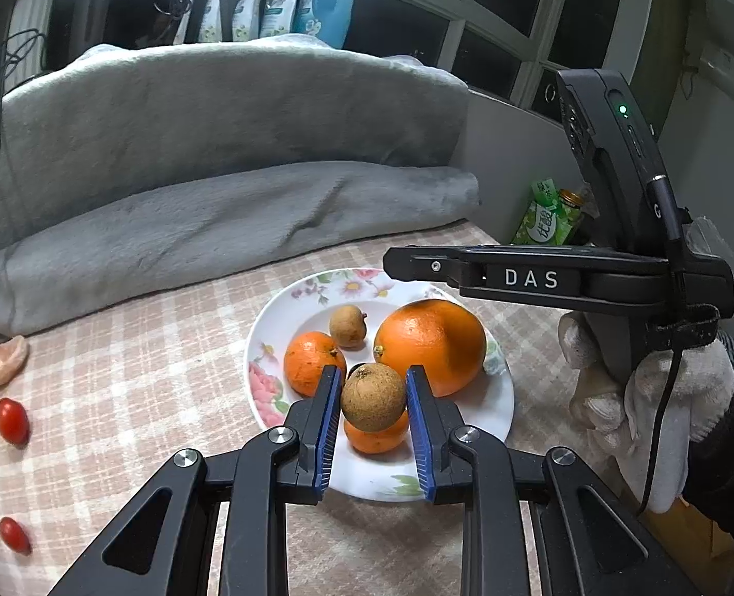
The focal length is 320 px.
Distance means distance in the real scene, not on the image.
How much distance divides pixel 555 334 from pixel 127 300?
16.48 inches

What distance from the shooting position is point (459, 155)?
429 millimetres

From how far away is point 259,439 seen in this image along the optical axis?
0.257ft

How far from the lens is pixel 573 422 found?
0.216 m

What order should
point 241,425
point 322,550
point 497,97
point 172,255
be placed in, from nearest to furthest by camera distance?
1. point 322,550
2. point 241,425
3. point 172,255
4. point 497,97

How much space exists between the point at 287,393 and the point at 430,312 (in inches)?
3.93

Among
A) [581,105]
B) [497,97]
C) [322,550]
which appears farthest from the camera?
[497,97]

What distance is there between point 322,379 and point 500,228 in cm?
66.8

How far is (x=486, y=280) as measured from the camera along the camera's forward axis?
0.370ft

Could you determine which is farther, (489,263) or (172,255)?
(172,255)

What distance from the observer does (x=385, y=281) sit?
10.22 inches

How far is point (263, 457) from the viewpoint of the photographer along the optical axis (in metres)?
0.072

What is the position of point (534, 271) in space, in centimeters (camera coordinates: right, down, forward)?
(5.7, -0.9, 9.8)

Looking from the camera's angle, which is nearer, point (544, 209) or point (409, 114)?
point (409, 114)

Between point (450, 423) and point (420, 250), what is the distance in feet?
0.337

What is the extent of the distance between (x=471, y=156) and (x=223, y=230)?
383 mm

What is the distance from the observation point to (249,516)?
0.172 feet

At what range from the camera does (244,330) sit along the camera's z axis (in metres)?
0.232

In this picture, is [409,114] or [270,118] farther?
[409,114]

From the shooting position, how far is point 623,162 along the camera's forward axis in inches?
3.24

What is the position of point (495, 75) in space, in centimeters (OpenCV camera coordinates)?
(69.4, -120.9, 131.1)

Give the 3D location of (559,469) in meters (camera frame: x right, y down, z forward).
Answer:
(0.048, 0.043, 0.060)

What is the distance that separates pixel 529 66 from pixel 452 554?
7.004ft
